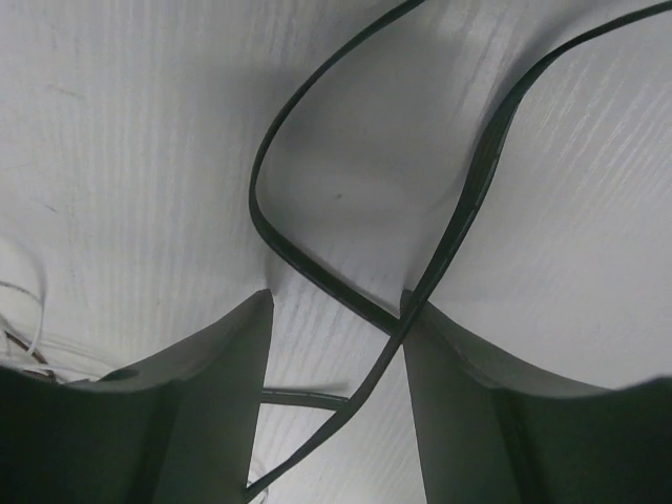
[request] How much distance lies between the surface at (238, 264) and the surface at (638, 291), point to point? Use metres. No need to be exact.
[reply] 0.14 m.
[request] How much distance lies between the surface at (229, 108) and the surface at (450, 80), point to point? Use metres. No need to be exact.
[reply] 0.06 m.
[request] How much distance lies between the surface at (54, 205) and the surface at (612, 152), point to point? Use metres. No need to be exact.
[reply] 0.18 m.
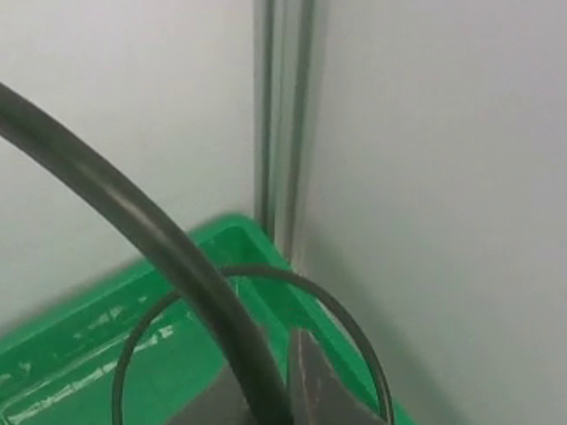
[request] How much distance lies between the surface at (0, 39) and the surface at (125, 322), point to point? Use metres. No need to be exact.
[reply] 0.27 m.
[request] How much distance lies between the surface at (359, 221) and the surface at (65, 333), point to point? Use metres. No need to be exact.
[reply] 0.23 m.
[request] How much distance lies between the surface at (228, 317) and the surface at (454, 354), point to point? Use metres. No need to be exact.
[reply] 0.34 m.
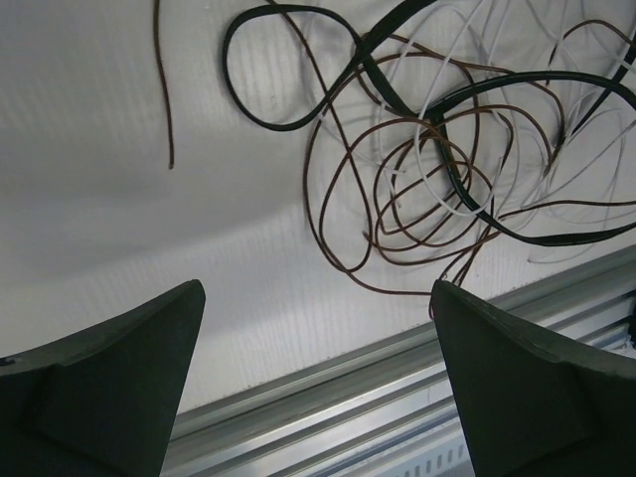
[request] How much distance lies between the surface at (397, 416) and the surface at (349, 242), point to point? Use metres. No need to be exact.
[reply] 0.15 m.
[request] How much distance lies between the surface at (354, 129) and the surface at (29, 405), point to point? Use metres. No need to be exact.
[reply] 0.16 m.
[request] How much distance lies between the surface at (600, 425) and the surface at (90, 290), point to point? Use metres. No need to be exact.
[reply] 0.19 m.
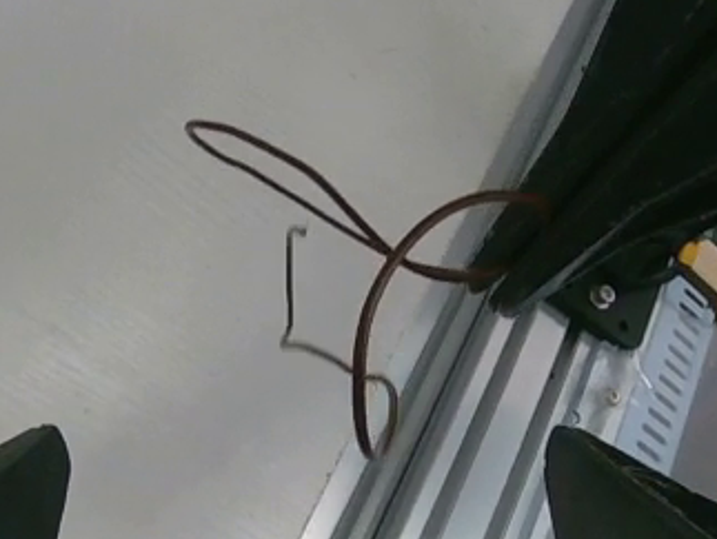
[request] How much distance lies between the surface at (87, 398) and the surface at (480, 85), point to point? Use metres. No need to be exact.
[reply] 0.29 m.
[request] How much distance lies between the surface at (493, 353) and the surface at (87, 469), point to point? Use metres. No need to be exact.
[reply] 0.21 m.
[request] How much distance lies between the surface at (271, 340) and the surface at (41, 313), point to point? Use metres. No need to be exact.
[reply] 0.10 m.
